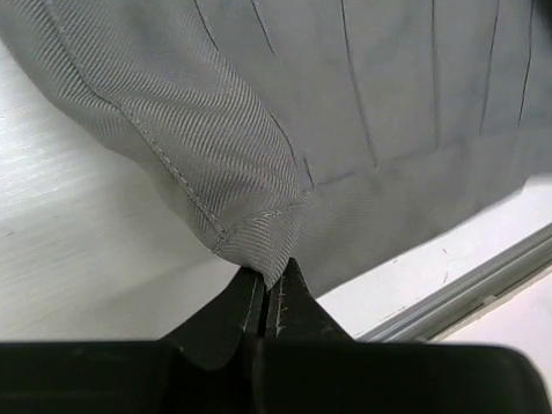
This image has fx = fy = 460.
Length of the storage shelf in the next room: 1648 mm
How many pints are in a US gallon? There are 8 US pints in a US gallon.
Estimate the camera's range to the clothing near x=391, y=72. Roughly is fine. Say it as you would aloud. Twenty-one centimetres
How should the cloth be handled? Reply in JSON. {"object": "grey cloth", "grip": "pinch a fold gently but firmly", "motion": "lift slowly and avoid tugging at the seams"}
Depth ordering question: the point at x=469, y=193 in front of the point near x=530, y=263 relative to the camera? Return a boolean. True
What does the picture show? A dark gripper is pinching the edge of a grey, stitched piece of fabric above a pale surface.
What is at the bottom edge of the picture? A dark gripper
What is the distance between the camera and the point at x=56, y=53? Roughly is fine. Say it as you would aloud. Fourteen centimetres
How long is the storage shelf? 1648 mm
